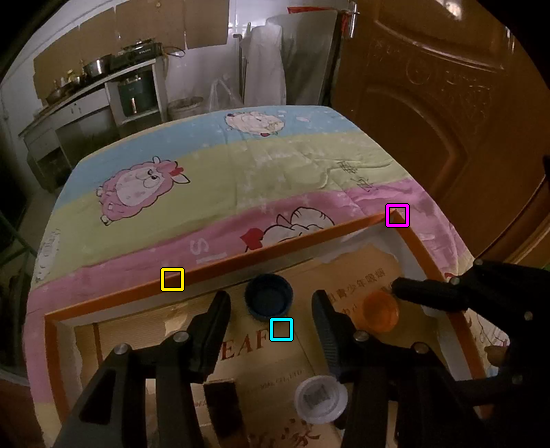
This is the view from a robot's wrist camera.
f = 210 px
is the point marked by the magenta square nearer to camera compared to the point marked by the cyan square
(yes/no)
no
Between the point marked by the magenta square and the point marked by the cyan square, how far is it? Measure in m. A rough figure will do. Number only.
0.13
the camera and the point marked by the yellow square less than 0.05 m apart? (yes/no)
no
